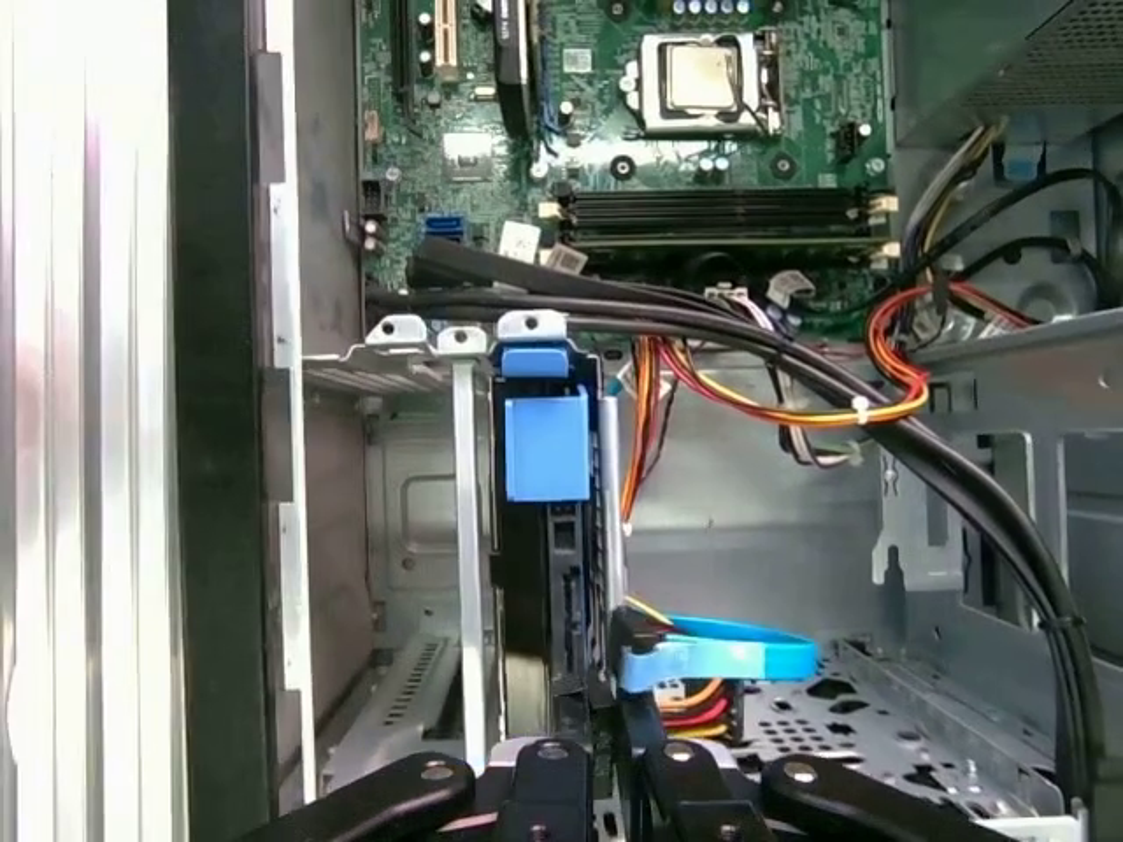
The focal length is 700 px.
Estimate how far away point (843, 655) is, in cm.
31.6
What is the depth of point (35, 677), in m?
0.33
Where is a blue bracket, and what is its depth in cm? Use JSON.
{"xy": [711, 648], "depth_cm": 15.4}
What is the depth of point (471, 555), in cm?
17.7
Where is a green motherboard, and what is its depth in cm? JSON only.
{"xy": [439, 148], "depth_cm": 31.5}
